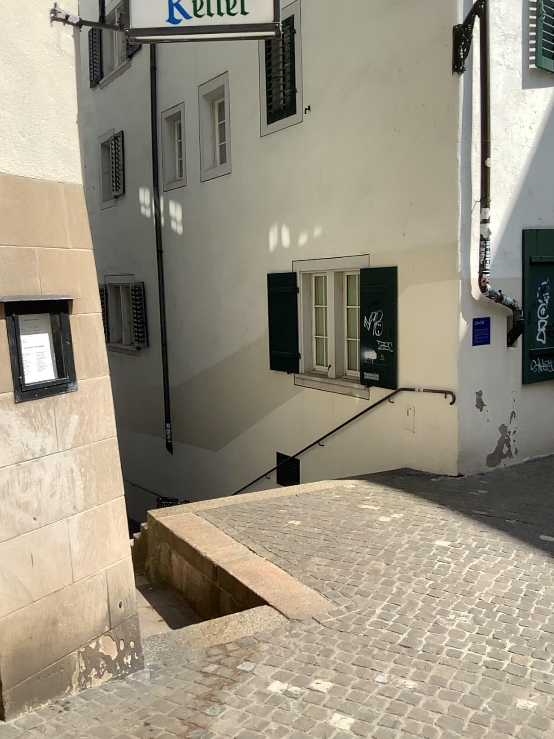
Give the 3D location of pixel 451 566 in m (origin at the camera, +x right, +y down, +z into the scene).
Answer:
(1.15, 1.30, 4.56)

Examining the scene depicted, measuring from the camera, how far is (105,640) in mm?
3247

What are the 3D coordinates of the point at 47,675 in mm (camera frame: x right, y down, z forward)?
(-1004, 1338, 3007)

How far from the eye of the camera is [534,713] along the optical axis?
2.98 meters

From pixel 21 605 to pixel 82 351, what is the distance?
1.12 m

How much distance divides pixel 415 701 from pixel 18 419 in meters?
2.12

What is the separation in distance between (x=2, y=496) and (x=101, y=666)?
1007 millimetres

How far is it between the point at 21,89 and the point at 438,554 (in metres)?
3.84

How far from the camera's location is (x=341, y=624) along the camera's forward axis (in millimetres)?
3867

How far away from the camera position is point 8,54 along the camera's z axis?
2.80 meters

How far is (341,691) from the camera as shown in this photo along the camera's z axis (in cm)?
313

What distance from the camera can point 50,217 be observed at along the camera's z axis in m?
3.02

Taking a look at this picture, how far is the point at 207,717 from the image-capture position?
293 centimetres

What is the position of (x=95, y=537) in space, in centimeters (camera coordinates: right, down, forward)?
(-85, 79, 322)

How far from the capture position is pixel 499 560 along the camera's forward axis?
4637 millimetres

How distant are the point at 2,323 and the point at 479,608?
3.00 meters

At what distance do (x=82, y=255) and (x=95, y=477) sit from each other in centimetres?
104

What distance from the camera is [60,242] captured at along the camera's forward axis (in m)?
3.07
